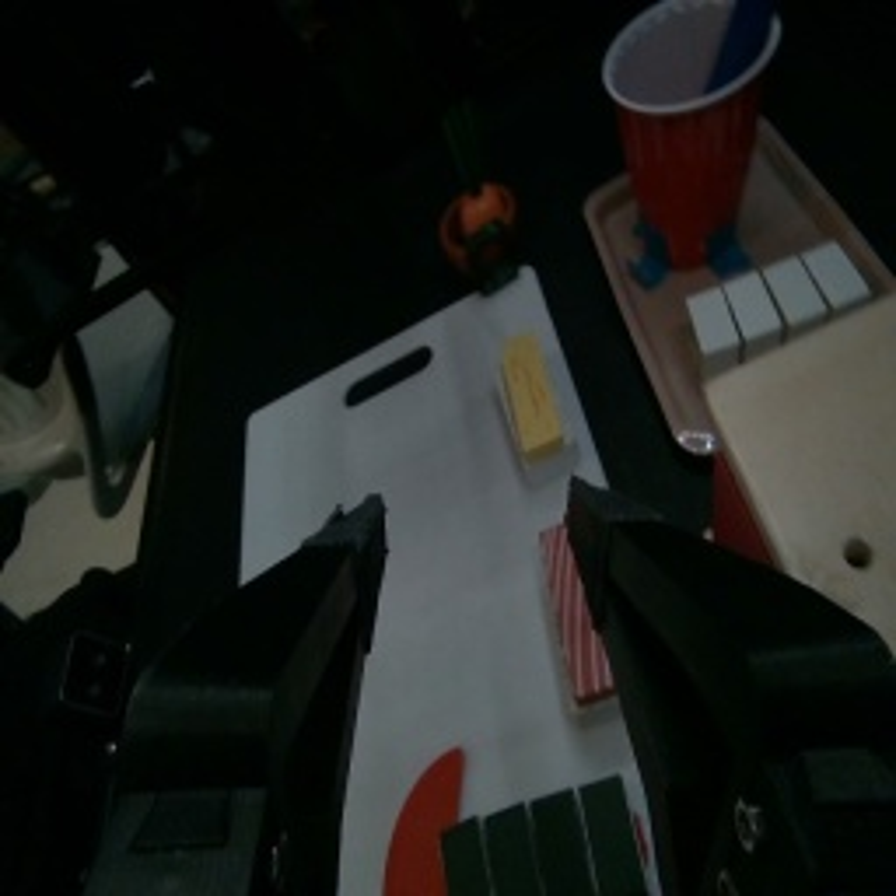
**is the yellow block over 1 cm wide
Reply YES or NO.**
YES

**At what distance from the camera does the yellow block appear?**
The yellow block lies at roughly 35.7 cm from the camera.

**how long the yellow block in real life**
Measured along its longest side, the yellow block is about 7.4 cm.

